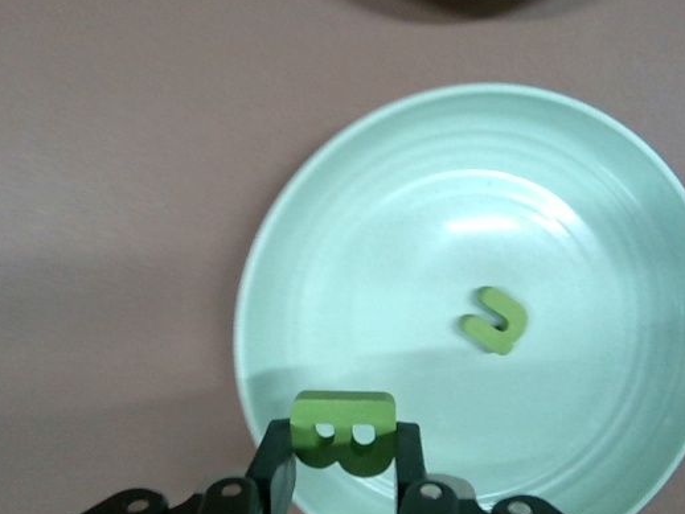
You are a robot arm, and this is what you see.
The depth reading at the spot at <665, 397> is 21.1 cm.
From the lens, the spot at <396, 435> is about 14.8 cm away.
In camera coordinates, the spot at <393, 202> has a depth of 21.2 cm.
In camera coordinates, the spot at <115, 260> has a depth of 21.4 cm.
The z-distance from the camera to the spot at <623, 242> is 21.4 cm.
